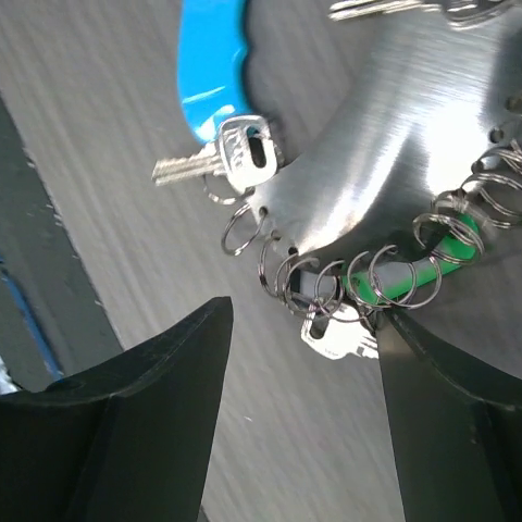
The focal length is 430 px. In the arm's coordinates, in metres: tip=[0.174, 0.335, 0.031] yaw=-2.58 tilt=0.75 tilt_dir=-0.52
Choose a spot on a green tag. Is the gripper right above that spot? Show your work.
Green tag: at (451, 245)
Spot straight below the gripper: (308, 306)
Gap right in the image ≈ 0.048 m
Gap up in the image ≈ 0.025 m
Image right, in the arm's axes = (cos(yaw), sin(yaw)) = (cos(-2.58), sin(-2.58)) = (-0.846, -0.533)
Image up, in the arm's axes = (-sin(yaw), cos(yaw)) = (0.533, -0.846)
Move = gap right × image right + gap up × image up = 0.048 × (-0.846, -0.533) + 0.025 × (0.533, -0.846) = (-0.027, -0.047) m
Target = tip + move = (0.174, 0.335) + (-0.027, -0.047) = (0.147, 0.288) m
Length of the move = √((-0.027)² + (-0.047)²) = 0.054 m
Lined up (within 0.02 m)? 0.054 ≥ 0.02, so no
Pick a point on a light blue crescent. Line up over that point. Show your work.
Light blue crescent: at (212, 54)
Spot straight below the gripper: (308, 306)
Gap right in the image ≈ -0.038 m
Gap up in the image ≈ 0.088 m
Image right, in the arm's axes = (cos(yaw), sin(yaw)) = (cos(-2.58), sin(-2.58)) = (-0.846, -0.533)
Image up, in the arm's axes = (-sin(yaw), cos(yaw)) = (0.533, -0.846)
Move = gap right × image right + gap up × image up = -0.038 × (-0.846, -0.533) + 0.088 × (0.533, -0.846) = (0.079, -0.054) m
Target = tip + move = (0.174, 0.335) + (0.079, -0.054) = (0.253, 0.281) m
Length of the move = √(0.079² + (-0.054)²) = 0.096 m
Already lined up (within 0.02 m)? 0.096 ≥ 0.02, so no
